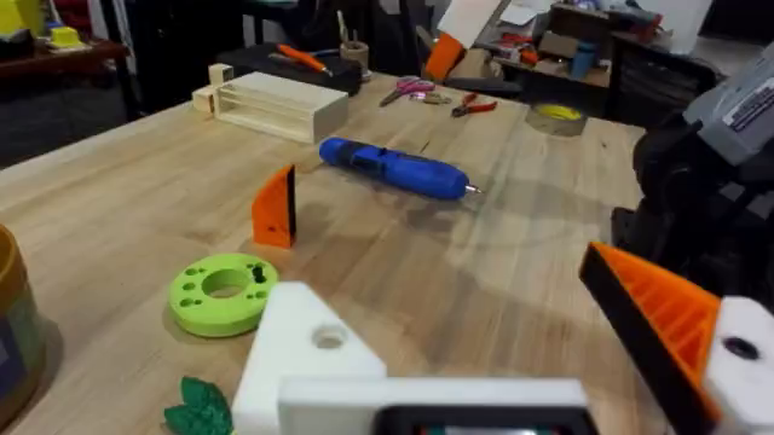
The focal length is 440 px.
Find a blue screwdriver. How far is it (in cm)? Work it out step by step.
Location: (423, 175)
Opposite edges: (319, 150), (479, 190)
Size in the image = √((479 - 319)² + (190 - 150)²) = 165 px
True size ≈ 21.9 cm
Depth = focal length × true size / size in the image = 440 × 21.9 / 165 = 58.4 cm
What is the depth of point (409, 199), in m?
0.552
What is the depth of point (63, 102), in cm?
287.8
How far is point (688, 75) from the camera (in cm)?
128.5
